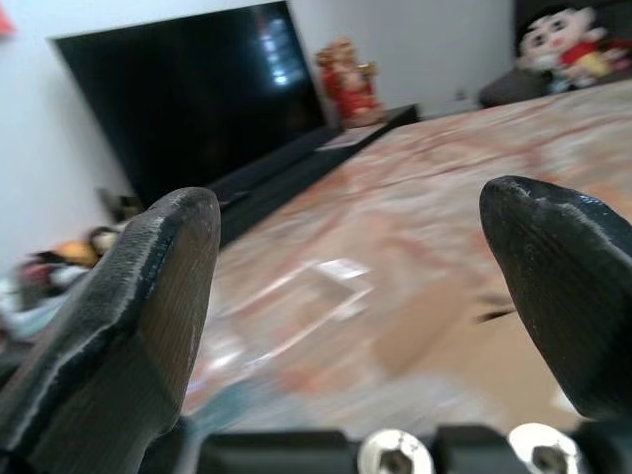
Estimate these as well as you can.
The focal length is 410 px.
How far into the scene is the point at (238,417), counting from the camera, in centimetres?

26.1 cm

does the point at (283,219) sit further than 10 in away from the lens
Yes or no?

yes

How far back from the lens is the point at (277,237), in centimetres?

55.0 cm

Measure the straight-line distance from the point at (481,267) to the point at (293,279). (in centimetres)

18.0 cm

